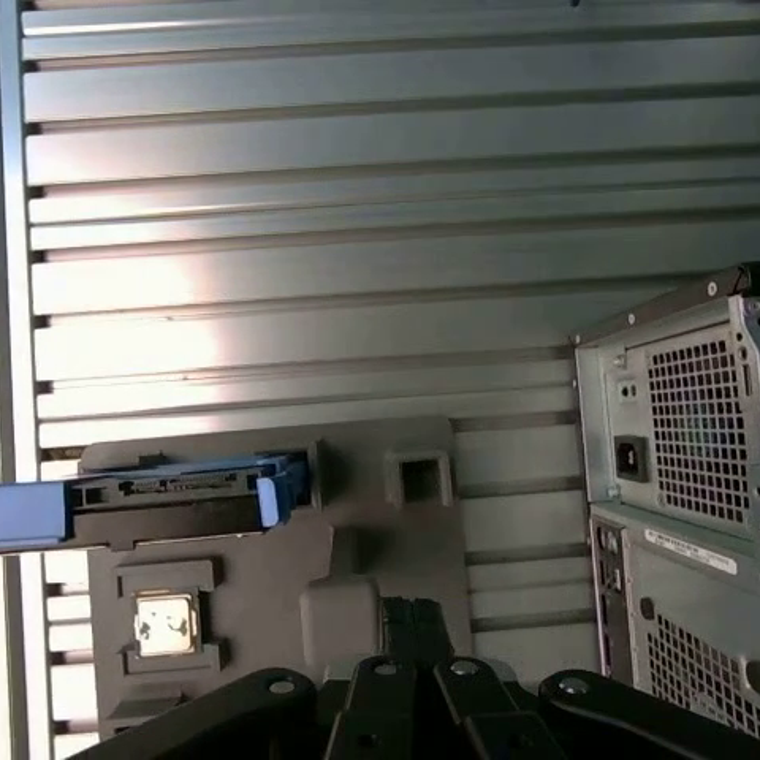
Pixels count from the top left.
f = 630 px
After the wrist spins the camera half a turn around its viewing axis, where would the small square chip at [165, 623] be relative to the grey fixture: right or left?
right

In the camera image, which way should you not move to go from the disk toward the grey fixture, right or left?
left

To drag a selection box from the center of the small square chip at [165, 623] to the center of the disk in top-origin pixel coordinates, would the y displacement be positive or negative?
negative

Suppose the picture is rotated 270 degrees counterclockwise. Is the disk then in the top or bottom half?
top

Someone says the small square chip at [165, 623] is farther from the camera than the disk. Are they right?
yes

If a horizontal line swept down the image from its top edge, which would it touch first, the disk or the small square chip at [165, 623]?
the disk

